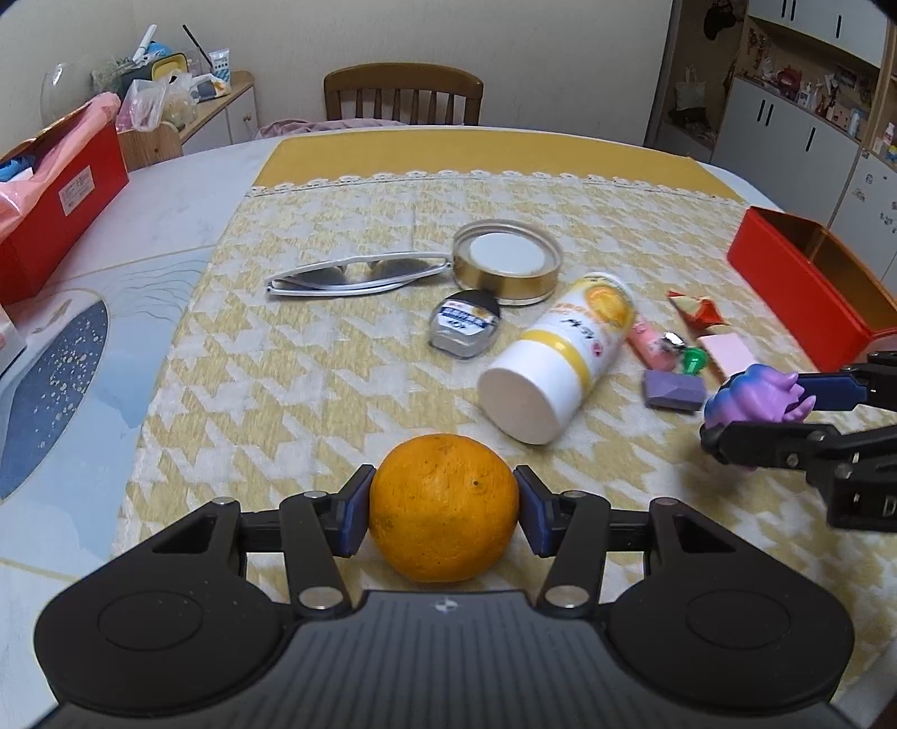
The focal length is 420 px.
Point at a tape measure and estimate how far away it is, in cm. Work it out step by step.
Location: (465, 322)
Endpoints: (437, 309), (495, 334)
Size in the image = √((495 − 437)² + (334 − 309)²) = 63 px
True size ≈ 3.7 cm
Depth = focal length × true size ÷ size in the image = 420 × 3.7 ÷ 63 = 24.7 cm
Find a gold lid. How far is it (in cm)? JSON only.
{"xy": [507, 260], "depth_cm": 27.6}
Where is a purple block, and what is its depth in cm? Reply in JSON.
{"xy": [673, 389], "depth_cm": 21.6}
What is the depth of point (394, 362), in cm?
23.7
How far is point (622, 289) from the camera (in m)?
0.222
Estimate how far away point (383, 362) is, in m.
0.237
